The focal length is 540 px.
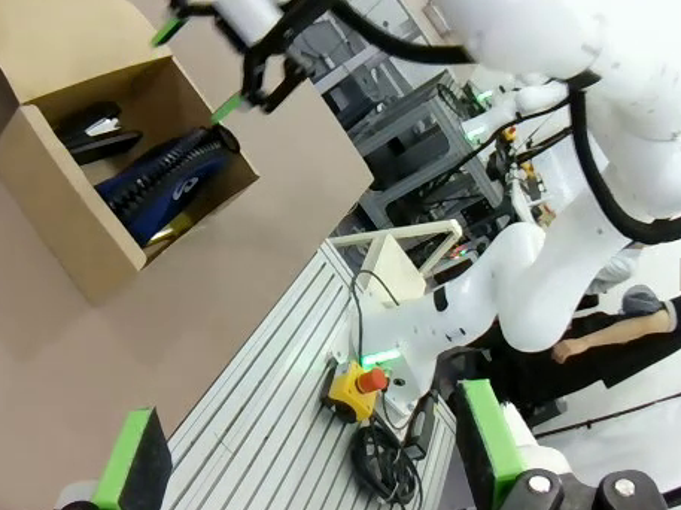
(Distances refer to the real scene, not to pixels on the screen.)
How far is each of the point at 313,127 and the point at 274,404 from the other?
49.6 centimetres

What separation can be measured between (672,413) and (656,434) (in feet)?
0.530

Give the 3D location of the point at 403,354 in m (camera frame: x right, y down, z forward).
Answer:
(0.115, 0.179, 0.963)

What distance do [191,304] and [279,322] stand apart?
12.47 inches

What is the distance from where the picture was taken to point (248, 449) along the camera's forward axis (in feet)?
2.358

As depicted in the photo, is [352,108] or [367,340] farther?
[352,108]

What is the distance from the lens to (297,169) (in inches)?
34.07

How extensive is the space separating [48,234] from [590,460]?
2956mm

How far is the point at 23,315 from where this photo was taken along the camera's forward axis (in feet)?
1.338

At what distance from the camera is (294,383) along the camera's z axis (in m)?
0.850

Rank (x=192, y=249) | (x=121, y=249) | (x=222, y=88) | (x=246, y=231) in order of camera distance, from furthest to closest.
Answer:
1. (x=222, y=88)
2. (x=246, y=231)
3. (x=192, y=249)
4. (x=121, y=249)

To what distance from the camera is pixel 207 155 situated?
537 mm

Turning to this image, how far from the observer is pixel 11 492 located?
0.335 m

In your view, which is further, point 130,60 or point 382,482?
point 382,482

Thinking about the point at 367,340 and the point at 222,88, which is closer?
the point at 222,88

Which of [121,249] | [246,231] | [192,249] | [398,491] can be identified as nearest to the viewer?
[121,249]

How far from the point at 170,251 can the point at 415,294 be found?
1.018m

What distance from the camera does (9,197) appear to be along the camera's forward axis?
43.5 cm

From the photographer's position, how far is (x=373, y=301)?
114.1cm

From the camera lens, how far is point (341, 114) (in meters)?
2.774

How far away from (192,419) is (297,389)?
223mm

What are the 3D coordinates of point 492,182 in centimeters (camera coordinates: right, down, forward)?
(71.5, -33.6, 244.4)

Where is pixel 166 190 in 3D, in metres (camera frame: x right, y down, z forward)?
(-0.160, -0.060, 0.475)
